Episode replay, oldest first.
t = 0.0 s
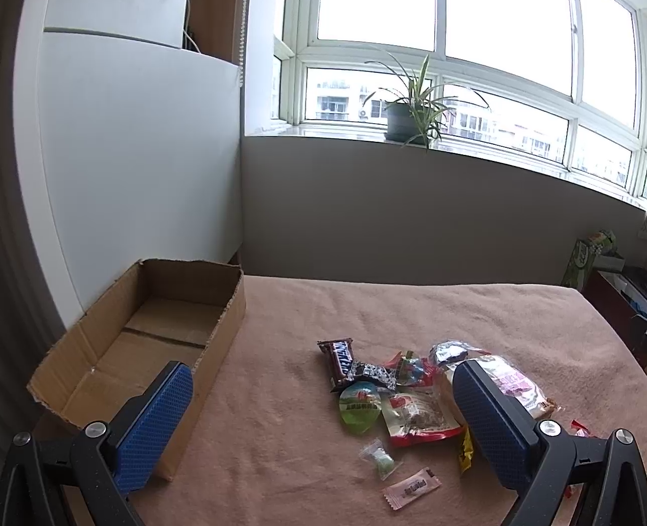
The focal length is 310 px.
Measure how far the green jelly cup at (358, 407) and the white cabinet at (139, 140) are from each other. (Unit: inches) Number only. 17.5
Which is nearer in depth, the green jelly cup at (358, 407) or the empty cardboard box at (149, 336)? green jelly cup
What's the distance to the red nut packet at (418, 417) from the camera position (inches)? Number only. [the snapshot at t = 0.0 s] 9.9
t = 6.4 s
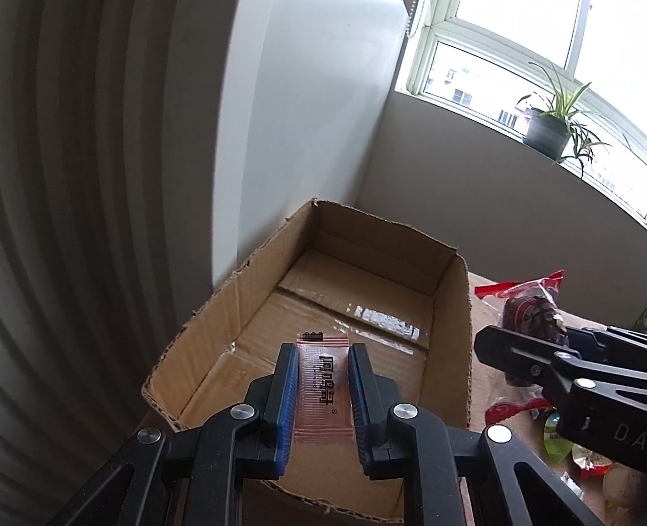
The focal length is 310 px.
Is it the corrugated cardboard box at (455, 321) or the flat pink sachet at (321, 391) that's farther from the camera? corrugated cardboard box
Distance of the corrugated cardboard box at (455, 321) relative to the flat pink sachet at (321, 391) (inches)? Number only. 6.8
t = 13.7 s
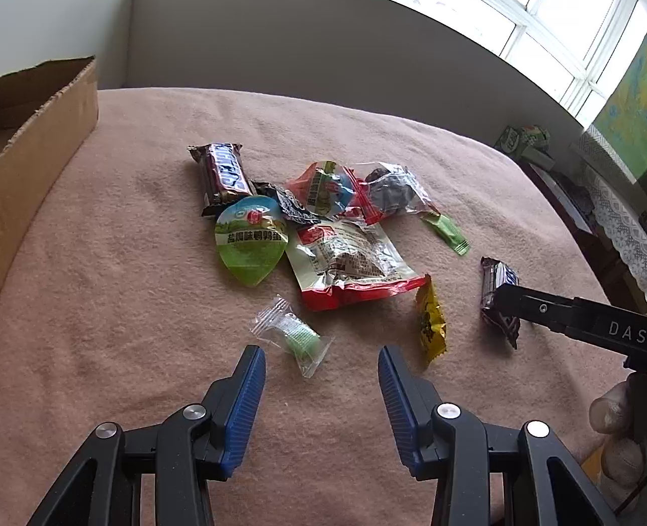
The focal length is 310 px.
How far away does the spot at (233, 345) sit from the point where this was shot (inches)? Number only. 5.3
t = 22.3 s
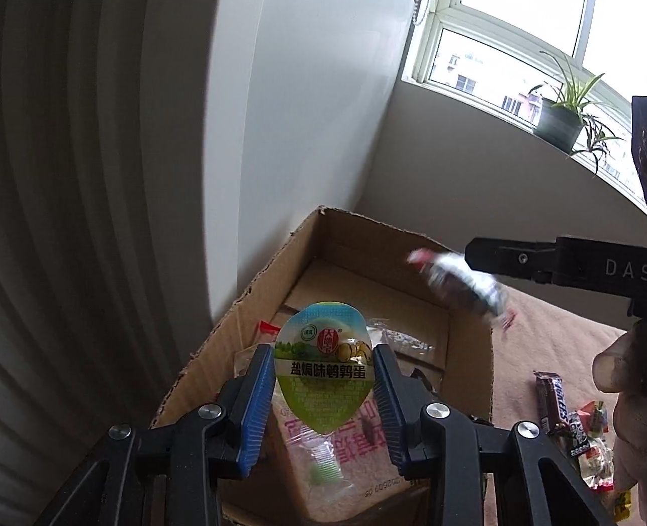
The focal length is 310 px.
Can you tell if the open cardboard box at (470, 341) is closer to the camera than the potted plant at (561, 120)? yes
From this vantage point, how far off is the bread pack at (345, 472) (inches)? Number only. 4.9
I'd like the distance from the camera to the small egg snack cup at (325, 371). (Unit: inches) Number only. 4.3
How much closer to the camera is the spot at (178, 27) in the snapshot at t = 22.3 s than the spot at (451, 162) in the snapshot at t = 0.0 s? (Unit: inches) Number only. 26.3
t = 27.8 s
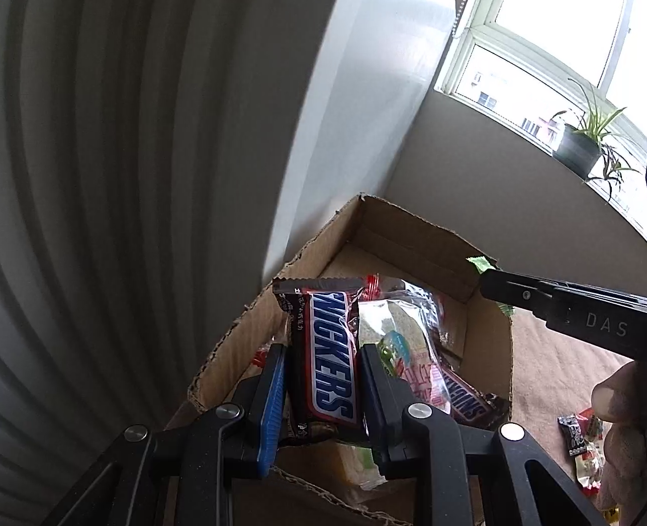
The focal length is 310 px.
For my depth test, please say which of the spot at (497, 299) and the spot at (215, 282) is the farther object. spot at (215, 282)
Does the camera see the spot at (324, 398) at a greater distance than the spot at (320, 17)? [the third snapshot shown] no
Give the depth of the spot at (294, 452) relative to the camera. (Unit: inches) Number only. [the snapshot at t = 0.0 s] 9.1
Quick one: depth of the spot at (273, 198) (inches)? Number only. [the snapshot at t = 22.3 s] 9.0
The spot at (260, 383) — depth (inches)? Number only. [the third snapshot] 4.2
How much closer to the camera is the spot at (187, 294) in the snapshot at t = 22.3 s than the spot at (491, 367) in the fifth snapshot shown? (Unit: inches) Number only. 1.2
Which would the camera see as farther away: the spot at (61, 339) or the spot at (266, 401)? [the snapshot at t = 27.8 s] spot at (61, 339)
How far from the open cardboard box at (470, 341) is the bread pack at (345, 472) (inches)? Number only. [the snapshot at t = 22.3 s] 5.9
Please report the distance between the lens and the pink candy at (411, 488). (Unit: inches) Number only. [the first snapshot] 7.8
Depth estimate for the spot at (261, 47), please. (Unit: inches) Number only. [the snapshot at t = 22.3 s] 4.9
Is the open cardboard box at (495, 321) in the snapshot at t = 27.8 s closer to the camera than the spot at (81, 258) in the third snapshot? no
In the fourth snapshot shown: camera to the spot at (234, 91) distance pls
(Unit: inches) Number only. 4.5
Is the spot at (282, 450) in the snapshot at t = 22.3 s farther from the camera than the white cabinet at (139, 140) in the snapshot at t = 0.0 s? no
